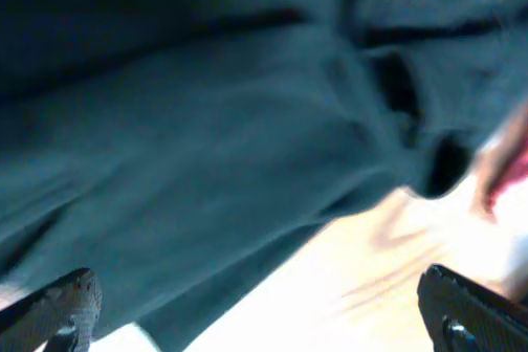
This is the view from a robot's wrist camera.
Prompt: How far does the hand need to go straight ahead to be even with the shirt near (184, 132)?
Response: 9.1 cm.

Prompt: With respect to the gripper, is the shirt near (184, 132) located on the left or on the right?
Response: Left.

